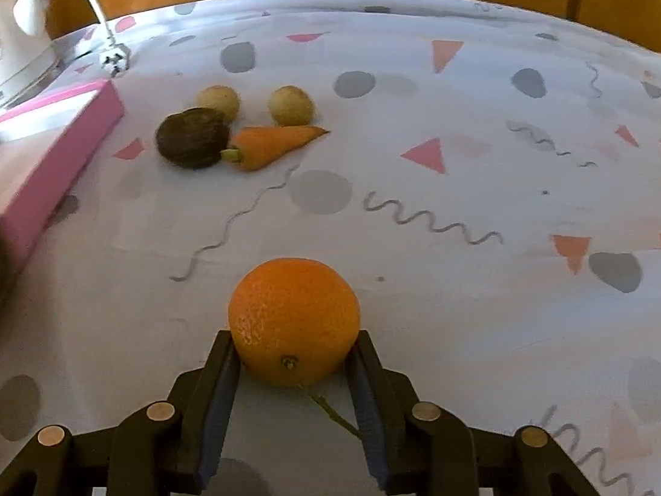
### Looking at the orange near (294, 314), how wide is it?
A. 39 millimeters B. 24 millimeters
A

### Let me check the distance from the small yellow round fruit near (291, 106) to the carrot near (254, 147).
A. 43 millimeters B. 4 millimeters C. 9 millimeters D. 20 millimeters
A

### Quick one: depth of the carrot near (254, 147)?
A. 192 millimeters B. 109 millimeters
A

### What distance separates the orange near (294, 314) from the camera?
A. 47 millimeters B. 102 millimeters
B

